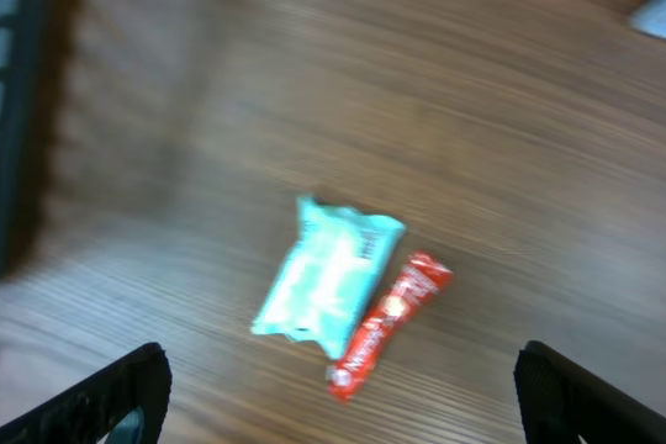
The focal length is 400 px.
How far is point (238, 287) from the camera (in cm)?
36.0
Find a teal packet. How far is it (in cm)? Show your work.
Position in the image: (339, 253)
Opposite edges: (305, 339), (353, 208)
Apparent span = √((353 − 305)² + (339 − 208)²) = 140 px
Actual span ≈ 12.0 cm
Depth = focal length × actual span / apparent span = 400 × 12.0 / 140 = 34.3 cm
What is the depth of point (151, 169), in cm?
33.9
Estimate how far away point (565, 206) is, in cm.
34.3
